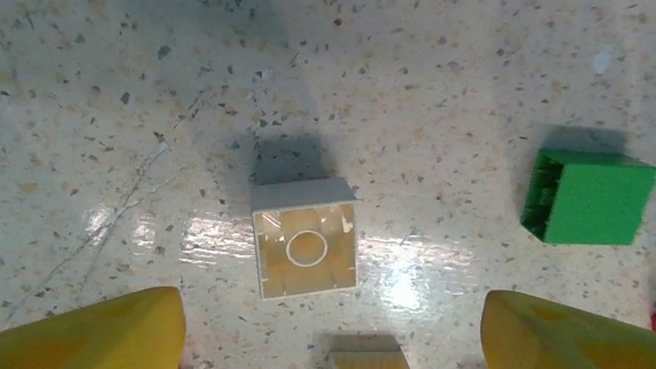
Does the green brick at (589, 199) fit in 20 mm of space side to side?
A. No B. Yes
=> A
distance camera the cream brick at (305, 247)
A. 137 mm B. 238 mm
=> A
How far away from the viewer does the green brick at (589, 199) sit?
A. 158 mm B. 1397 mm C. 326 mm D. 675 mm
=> A
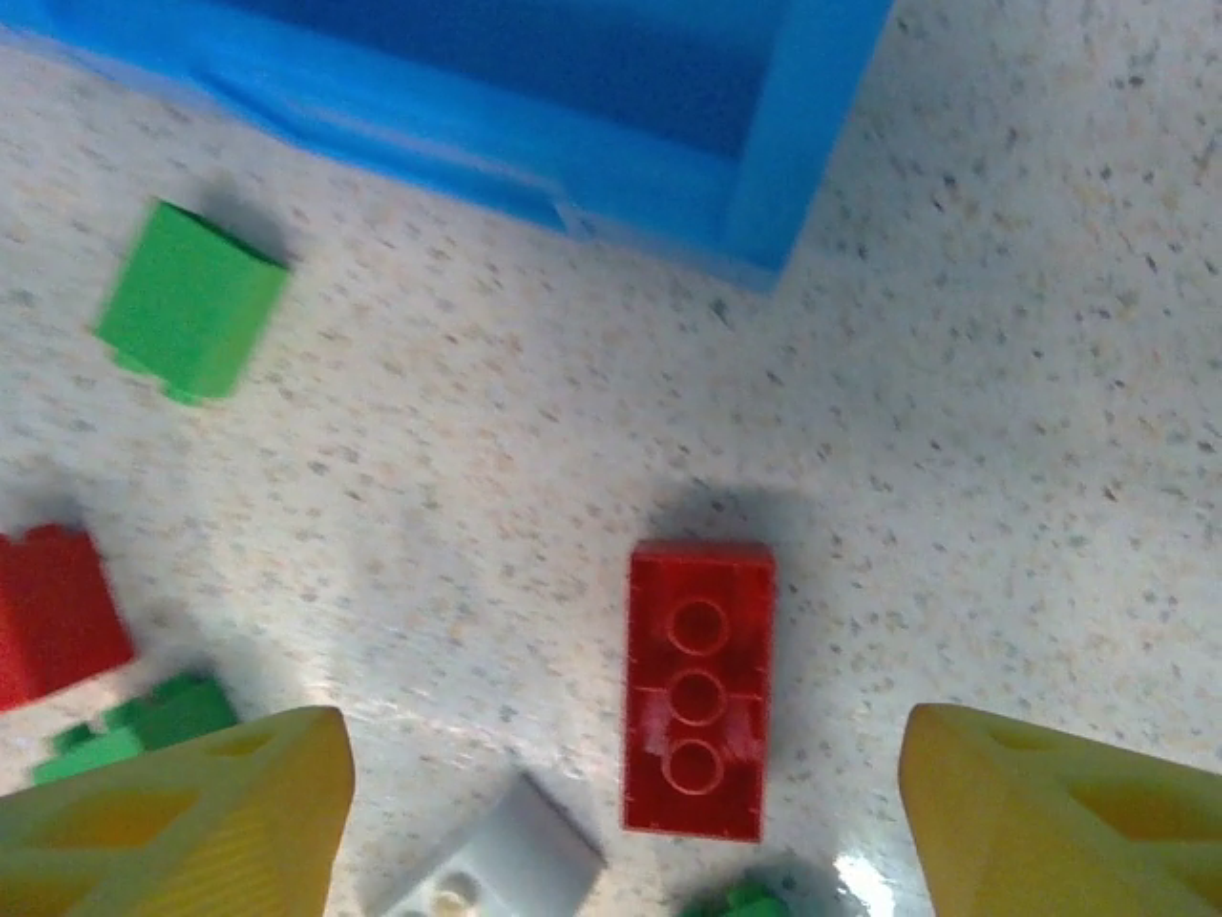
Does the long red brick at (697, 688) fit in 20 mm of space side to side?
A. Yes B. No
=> B
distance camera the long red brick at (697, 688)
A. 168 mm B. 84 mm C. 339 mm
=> A
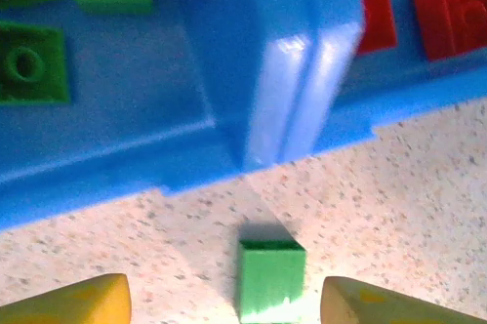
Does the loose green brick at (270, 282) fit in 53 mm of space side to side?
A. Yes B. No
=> A
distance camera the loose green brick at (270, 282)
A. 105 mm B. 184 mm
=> B
